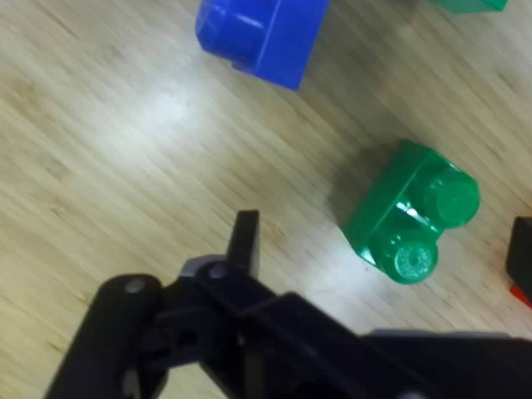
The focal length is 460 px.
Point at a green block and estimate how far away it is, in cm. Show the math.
Location: (421, 199)
Endpoints: (375, 266), (449, 161)
Apparent span = √((449 − 375)² + (266 − 161)²) = 128 px
Real span ≈ 6.0 cm
Distance = focal length × real span ÷ apparent span = 460 × 6.0 ÷ 128 = 21.6 cm
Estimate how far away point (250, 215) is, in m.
0.151
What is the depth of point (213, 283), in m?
0.110
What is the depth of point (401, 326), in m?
0.276
